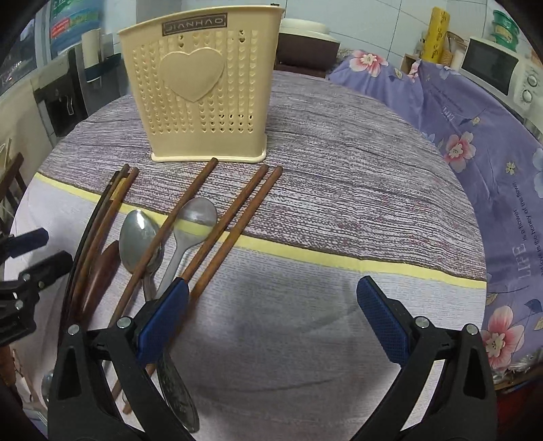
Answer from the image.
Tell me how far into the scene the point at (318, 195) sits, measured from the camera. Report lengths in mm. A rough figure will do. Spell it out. One hundred ninety millimetres
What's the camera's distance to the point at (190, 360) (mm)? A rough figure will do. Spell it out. Ninety-nine millimetres
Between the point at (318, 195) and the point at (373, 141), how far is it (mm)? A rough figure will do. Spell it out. One hundred sixty-five millimetres
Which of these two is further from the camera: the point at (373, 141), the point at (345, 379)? The point at (373, 141)
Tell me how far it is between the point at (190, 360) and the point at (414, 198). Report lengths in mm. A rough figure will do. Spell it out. Two hundred fifty-seven millimetres
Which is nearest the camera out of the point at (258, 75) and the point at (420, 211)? The point at (258, 75)
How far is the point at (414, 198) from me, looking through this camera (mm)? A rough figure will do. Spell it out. One hundred ninety-six millimetres
